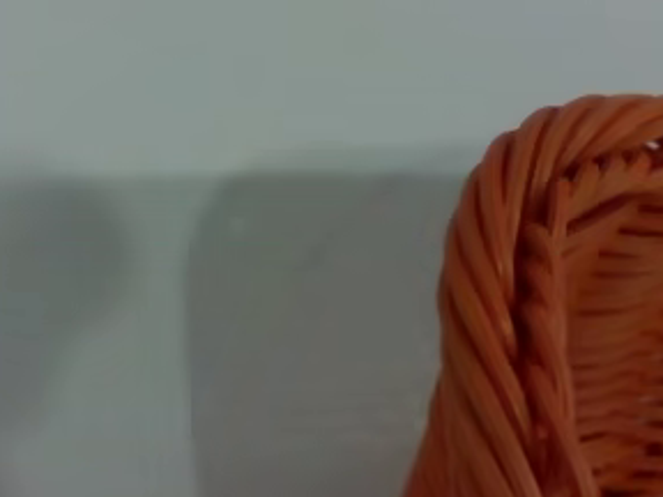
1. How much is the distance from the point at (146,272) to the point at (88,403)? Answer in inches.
Close to 1.3 inches.
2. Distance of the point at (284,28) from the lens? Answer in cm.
32.2 centimetres from the camera.
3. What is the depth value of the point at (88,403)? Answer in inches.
Depth: 10.6 inches.
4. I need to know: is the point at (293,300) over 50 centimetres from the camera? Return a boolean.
false
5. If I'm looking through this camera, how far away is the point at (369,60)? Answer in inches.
Its depth is about 12.8 inches.
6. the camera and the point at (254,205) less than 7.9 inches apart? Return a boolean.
false
